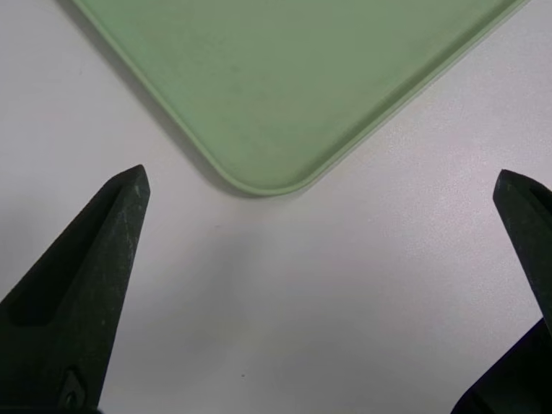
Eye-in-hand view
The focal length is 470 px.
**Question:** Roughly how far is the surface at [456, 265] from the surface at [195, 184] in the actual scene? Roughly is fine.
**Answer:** 6 inches

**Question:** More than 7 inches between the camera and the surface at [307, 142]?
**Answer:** Yep

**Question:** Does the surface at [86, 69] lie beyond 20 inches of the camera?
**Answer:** Nope

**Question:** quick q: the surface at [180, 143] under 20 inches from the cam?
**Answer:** Yep

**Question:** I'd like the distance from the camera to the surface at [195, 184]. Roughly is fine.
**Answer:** 10 inches

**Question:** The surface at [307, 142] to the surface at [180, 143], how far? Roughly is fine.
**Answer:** 3 inches

